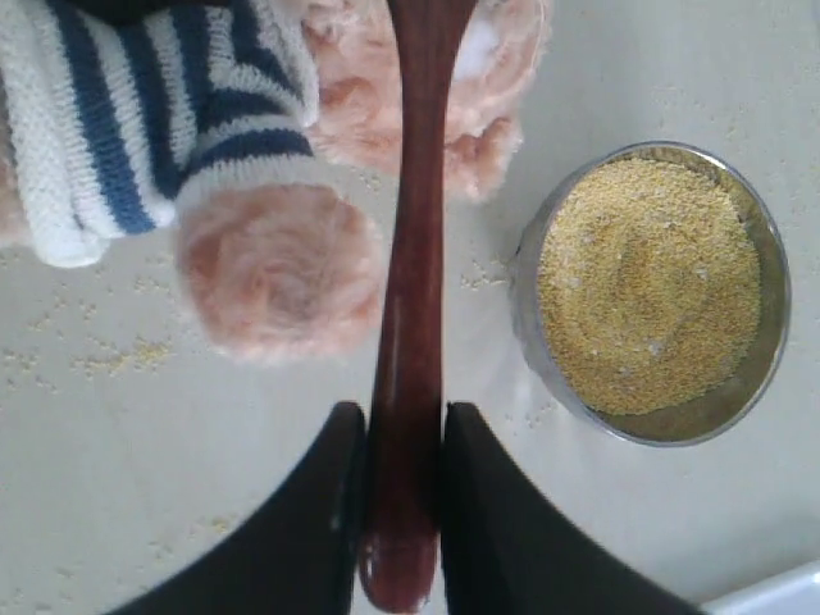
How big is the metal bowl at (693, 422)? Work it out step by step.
True size ≈ 13.6 cm
Opposite edges: (651, 142), (651, 443)
Size in the image = 443 - 142 = 301 px
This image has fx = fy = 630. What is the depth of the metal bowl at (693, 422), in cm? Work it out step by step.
Distance from the camera = focal length * true size / size in the image = 630 * 13.6 / 301 = 28.5 cm
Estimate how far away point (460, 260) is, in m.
0.325
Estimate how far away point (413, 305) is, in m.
0.108
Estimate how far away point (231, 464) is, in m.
0.286
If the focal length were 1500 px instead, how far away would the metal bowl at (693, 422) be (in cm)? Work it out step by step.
Distance from the camera = focal length * true size / size in the image = 1500 * 13.6 / 301 = 67.8 cm
